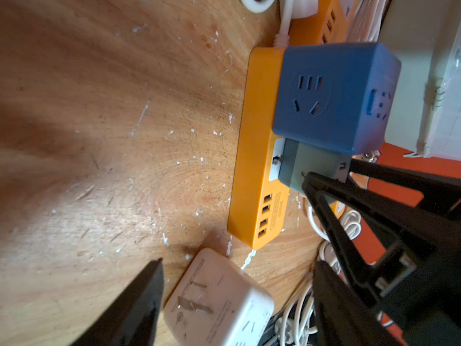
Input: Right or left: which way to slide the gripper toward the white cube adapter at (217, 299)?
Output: left
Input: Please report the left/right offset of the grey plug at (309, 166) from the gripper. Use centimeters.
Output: Probably 5.7 cm to the right.
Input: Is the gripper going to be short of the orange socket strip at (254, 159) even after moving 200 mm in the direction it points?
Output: nope
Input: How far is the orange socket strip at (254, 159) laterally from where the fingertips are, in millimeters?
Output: 16 mm to the right to line up with the orange socket strip at (254, 159).
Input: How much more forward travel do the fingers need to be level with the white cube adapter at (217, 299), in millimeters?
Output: 30 mm or so.
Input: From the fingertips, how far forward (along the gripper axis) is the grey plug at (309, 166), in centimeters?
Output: Looks like 8.3 cm.
